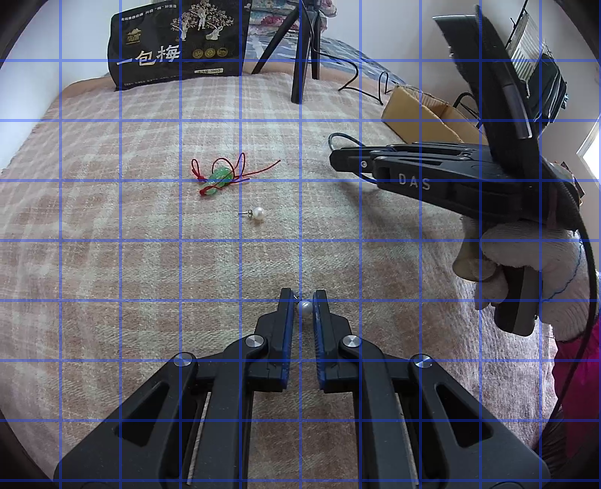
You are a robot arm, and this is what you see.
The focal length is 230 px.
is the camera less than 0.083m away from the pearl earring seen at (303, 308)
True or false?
False
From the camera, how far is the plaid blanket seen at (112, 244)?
Around 0.115m
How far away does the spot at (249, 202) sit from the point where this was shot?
Around 0.160m
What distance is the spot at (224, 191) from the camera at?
Around 0.161m
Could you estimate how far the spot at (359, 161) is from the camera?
Around 0.159m
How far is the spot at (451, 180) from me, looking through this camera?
Around 0.082m
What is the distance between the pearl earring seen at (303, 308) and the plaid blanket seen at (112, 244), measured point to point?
Around 0.131m
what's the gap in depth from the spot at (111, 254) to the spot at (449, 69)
Around 1.158m
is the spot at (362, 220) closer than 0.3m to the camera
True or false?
True
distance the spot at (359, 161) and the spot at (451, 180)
Around 0.086m
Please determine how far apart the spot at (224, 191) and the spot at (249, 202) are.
Around 0.022m
